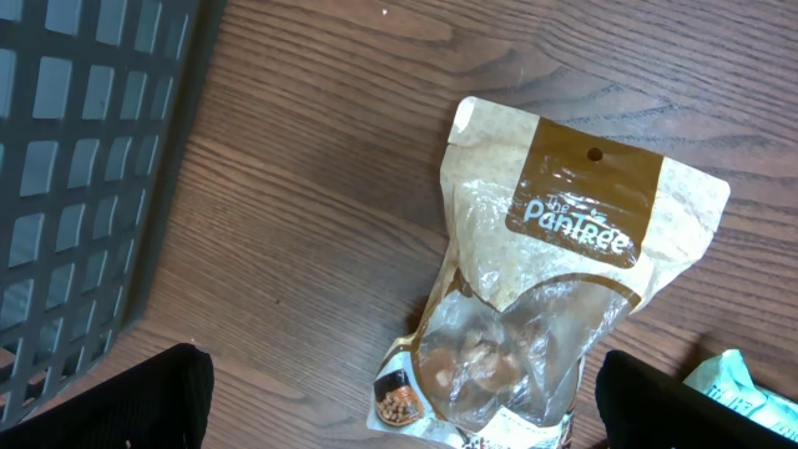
(1) How much more must the gripper move forward for its fingers to be level with the brown Pantree snack pouch at (582, 217)? Use a full sentence.
Solution: In the gripper's forward direction, the gap from the tips to the brown Pantree snack pouch at (582, 217) measures 12.1 centimeters.
(2) What's the horizontal offset of the brown Pantree snack pouch at (582, 217) from the tool tip in this view? Use a full sentence.
Solution: The off-center distance of the brown Pantree snack pouch at (582, 217) from the gripper centerline is 9.6 centimeters right.
